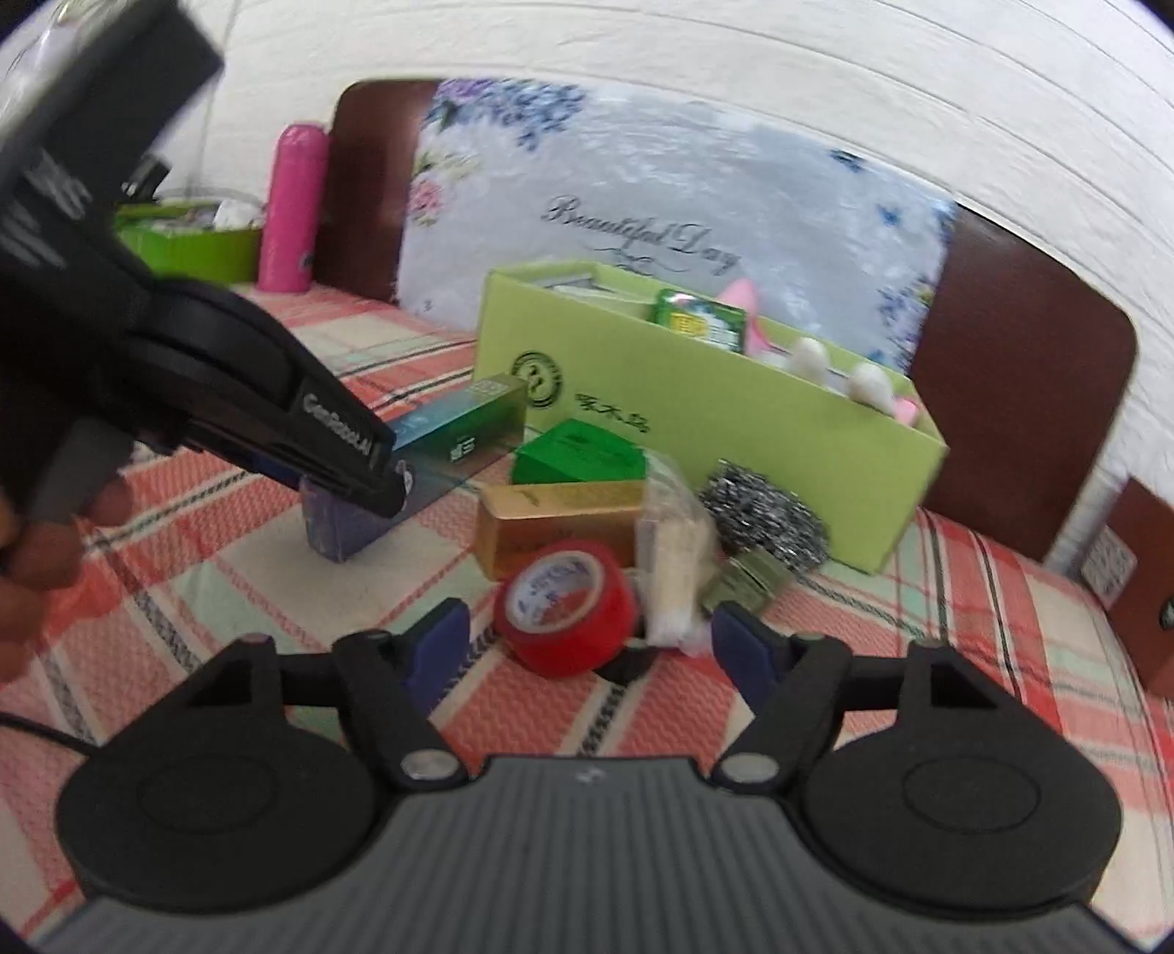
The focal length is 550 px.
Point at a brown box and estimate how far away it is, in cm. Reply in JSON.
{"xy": [519, 518], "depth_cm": 20.7}
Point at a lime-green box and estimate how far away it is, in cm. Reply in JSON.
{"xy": [687, 398], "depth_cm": 28.6}
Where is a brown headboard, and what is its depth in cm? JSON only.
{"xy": [1025, 359], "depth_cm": 32.3}
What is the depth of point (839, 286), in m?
0.369
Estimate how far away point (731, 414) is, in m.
0.278
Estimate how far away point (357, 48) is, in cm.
45.8
